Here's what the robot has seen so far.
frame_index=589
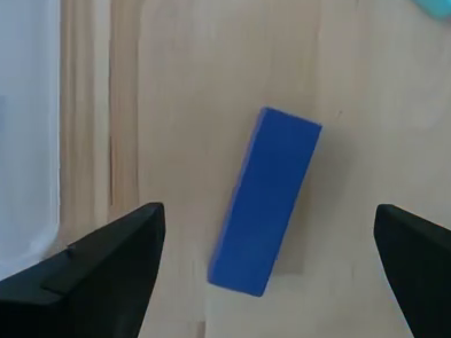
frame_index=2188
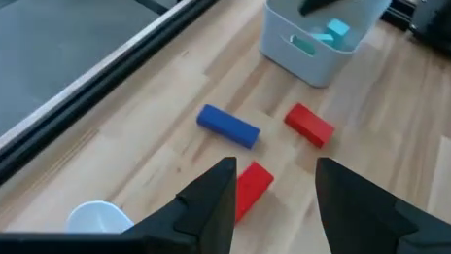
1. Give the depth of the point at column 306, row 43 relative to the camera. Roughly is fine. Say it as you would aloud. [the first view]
sixteen centimetres
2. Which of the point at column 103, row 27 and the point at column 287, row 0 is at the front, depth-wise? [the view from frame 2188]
the point at column 287, row 0
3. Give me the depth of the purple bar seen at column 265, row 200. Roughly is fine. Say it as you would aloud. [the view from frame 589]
fifteen centimetres
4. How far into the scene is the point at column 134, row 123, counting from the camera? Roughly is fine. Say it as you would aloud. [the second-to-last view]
sixteen centimetres
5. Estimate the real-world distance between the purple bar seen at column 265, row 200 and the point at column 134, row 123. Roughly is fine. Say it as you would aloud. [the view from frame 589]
seven centimetres
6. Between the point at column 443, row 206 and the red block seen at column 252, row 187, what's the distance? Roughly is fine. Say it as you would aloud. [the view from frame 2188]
twenty-five centimetres
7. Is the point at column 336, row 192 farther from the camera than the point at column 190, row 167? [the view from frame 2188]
no
